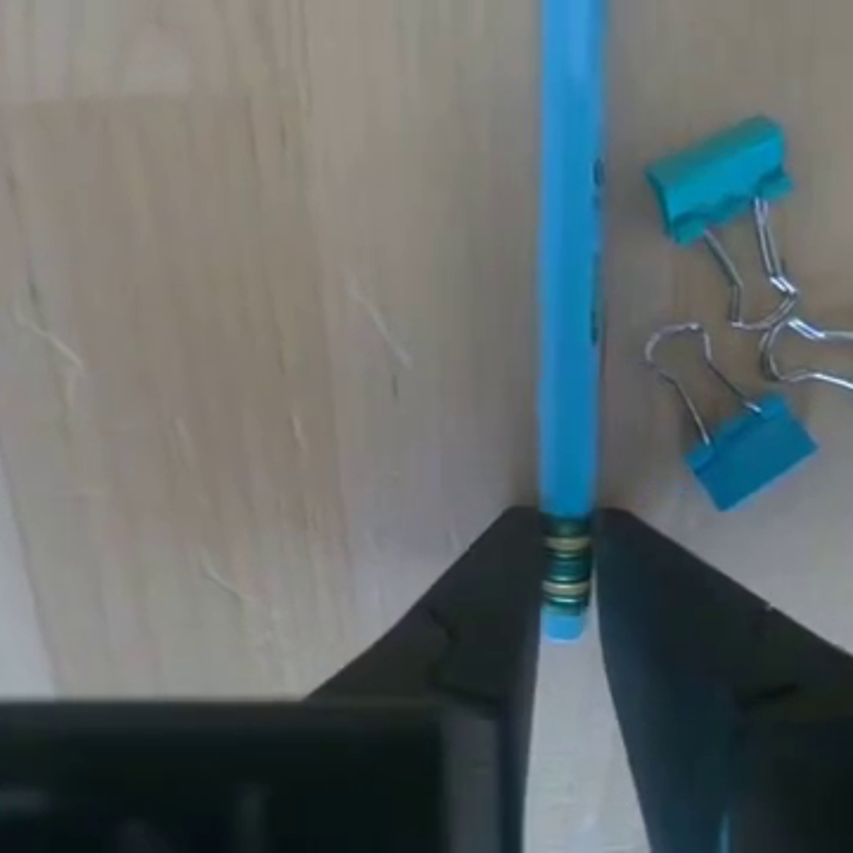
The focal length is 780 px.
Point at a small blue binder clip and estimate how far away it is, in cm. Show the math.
Pixel: (754, 449)
Edge pixels: (667, 327), (769, 481)
Size in the image = sqrt((769 - 667)^2 + (481 - 327)^2) = 185 px
Actual size: about 2.3 cm
Depth = focal length * actual size / size in the image = 780 * 2.3 / 185 = 9.7 cm
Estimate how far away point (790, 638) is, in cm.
6.8
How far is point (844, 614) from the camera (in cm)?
10.8
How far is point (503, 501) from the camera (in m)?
0.102
